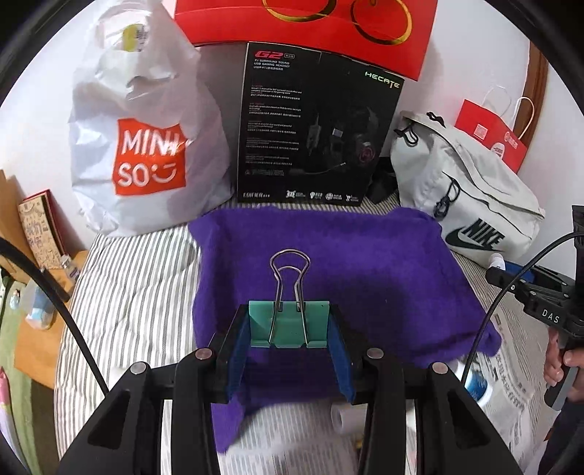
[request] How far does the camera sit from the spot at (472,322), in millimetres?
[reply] Around 210 millimetres.
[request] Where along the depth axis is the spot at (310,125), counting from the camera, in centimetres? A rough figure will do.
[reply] 25 centimetres.
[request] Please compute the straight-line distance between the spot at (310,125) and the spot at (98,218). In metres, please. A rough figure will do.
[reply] They're about 0.31 metres apart.
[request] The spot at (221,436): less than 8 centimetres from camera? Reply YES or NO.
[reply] NO
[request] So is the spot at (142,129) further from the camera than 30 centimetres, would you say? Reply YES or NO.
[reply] NO
